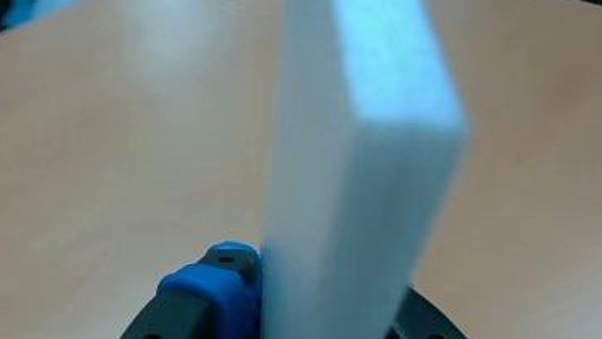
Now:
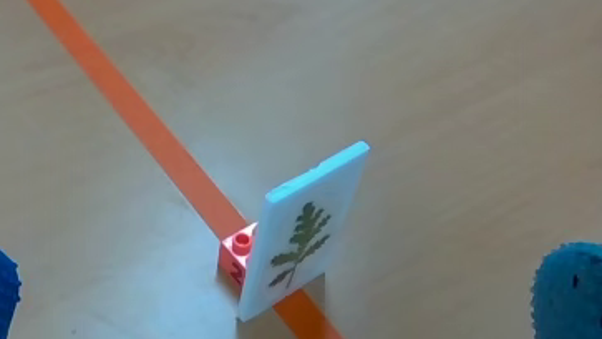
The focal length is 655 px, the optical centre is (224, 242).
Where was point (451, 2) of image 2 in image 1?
hidden
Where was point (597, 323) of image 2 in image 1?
on the gripper
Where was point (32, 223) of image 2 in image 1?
out of view
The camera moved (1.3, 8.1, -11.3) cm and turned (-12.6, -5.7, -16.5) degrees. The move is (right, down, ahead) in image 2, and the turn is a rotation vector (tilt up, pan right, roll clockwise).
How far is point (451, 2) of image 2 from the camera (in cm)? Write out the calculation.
Same point in image 1: hidden, so can't triangulate
Depth by eye ≈ 48.3 cm
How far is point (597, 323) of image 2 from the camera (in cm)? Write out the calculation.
Same point in image 1: it moves with the camera, so can't triangulate
Depth by eye ≈ 9.4 cm
